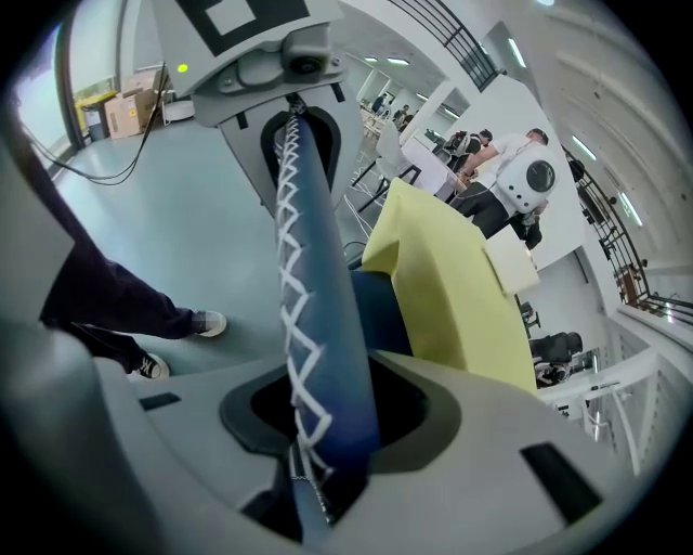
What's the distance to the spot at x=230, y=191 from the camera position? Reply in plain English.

The z-distance from the camera to the spot at x=230, y=191 is 101.0 cm.

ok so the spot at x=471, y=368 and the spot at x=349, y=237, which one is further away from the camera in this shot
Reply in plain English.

Seen from the camera, of the spot at x=471, y=368 and the spot at x=349, y=237 the further one is the spot at x=349, y=237.

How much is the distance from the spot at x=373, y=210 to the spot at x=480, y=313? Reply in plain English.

The segment joining the spot at x=373, y=210 and the spot at x=480, y=313 has a length of 159.4 cm.

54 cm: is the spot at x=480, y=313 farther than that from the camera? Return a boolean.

false

